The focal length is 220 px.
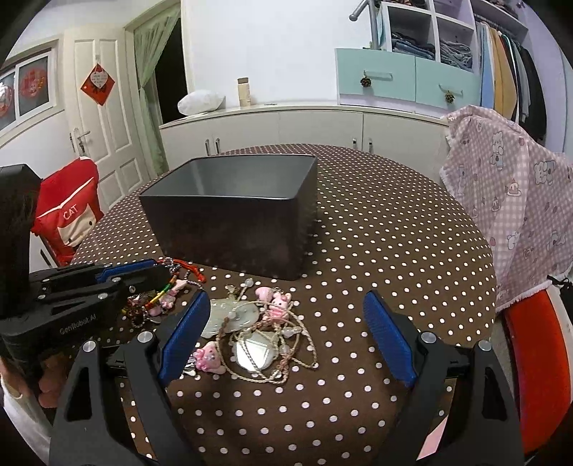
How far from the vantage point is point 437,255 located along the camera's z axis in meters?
0.167

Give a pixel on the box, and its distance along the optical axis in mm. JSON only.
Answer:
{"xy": [232, 229], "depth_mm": 149}

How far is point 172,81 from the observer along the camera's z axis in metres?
1.670

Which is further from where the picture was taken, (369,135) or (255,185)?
(369,135)

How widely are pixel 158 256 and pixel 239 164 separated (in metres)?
0.121

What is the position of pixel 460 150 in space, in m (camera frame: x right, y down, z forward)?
(0.740, -0.351, 0.673)

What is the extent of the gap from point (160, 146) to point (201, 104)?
1200 millimetres

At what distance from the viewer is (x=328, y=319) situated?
13.5 cm

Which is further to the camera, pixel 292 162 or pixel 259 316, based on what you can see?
pixel 292 162

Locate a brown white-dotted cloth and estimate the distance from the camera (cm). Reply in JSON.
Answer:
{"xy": [393, 233], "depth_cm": 19.9}

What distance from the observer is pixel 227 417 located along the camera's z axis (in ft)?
0.278

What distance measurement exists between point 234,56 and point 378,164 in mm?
1418

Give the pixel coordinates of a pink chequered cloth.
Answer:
(508, 200)

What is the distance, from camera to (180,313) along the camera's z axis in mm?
87

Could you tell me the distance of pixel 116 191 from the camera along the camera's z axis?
4.987 ft

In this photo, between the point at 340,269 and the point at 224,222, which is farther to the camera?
the point at 340,269

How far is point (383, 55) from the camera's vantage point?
0.665 meters

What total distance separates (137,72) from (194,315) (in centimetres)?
257.9

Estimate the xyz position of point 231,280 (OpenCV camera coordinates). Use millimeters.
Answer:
(-43, 37, 169)

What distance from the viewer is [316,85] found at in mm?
1134
